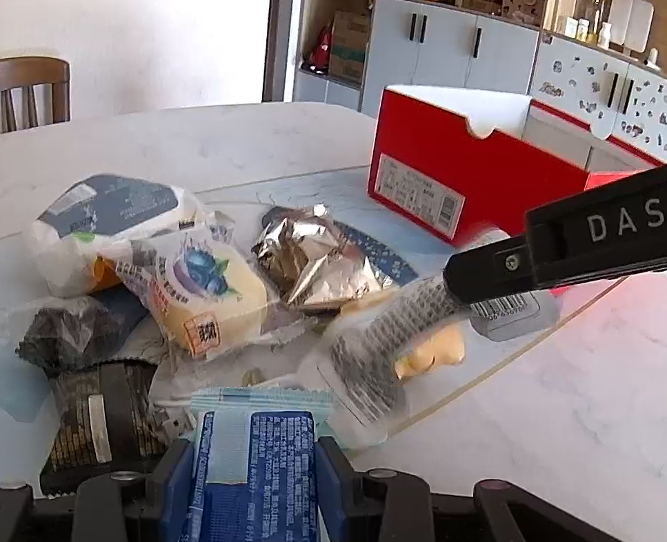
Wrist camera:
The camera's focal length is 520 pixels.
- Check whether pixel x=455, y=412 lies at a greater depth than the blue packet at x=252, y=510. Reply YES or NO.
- YES.
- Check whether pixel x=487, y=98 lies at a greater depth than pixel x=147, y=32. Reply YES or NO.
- NO.
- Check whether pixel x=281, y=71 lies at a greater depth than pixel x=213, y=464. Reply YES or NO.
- YES.
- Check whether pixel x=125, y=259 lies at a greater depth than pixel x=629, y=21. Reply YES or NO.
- NO.
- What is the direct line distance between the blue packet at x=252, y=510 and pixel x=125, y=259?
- Approx. 197mm.
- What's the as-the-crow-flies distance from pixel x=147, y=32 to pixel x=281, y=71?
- Approx. 2155mm.
